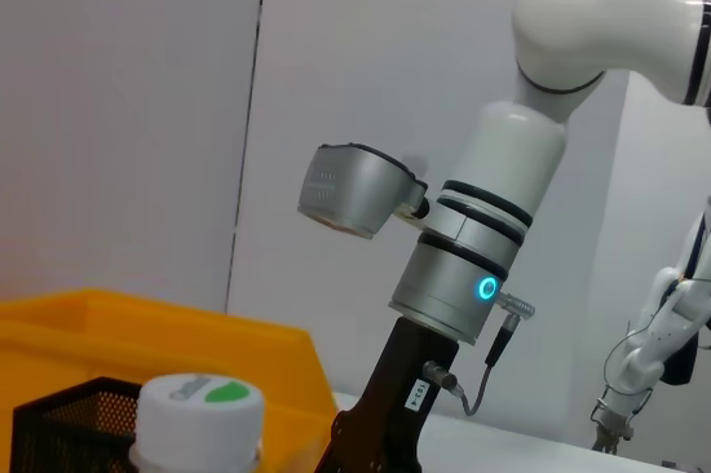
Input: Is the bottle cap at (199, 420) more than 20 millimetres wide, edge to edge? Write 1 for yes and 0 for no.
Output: 1
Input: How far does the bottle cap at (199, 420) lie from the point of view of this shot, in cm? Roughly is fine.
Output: About 19 centimetres
